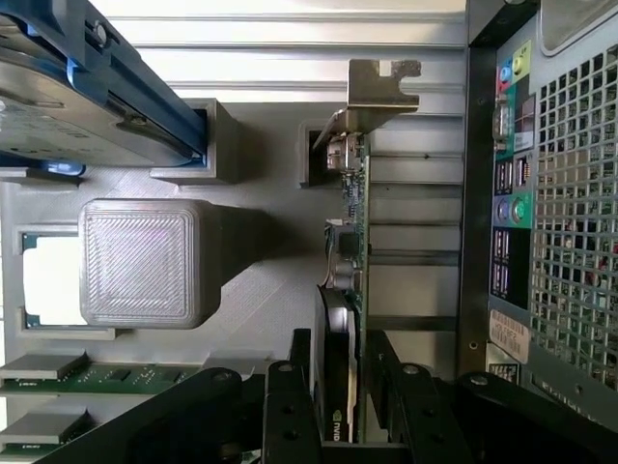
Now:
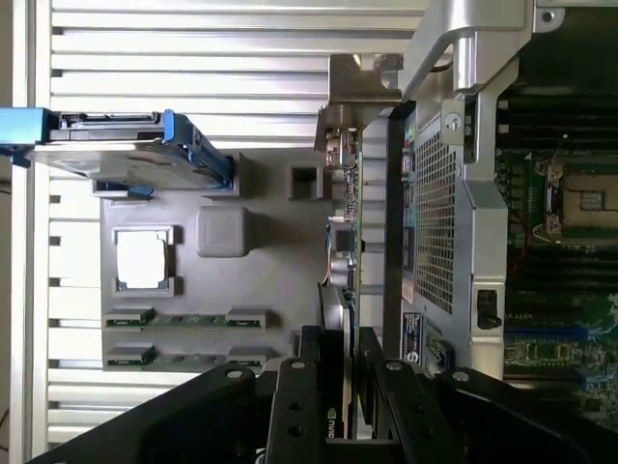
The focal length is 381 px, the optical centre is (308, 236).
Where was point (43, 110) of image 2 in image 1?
out of view
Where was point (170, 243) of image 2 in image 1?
hidden
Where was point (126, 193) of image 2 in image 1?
[26, 171]
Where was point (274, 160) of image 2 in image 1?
[281, 122]
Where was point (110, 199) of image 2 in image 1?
[15, 182]
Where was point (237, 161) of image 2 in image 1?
[213, 118]
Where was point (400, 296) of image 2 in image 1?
[485, 337]
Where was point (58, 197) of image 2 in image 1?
out of view
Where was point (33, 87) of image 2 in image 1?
out of view
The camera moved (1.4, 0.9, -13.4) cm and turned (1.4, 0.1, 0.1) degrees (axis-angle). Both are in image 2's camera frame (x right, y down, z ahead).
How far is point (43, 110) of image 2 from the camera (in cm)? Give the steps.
In image 1: out of view, so can't triangulate
Depth ≈ 19.9 cm
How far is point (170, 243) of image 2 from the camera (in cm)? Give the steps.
In image 1: hidden, so can't triangulate
Depth ≈ 34.7 cm
